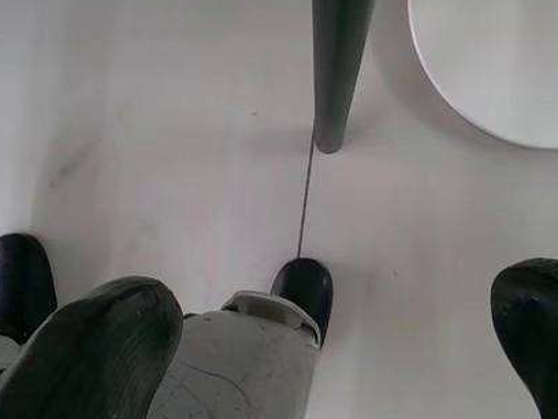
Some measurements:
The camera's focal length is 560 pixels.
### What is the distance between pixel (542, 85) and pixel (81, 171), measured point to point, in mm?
528

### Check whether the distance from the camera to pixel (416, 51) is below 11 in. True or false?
false

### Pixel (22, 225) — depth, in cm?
66.7

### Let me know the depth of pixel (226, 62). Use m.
0.667

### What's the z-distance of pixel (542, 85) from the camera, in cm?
58.2

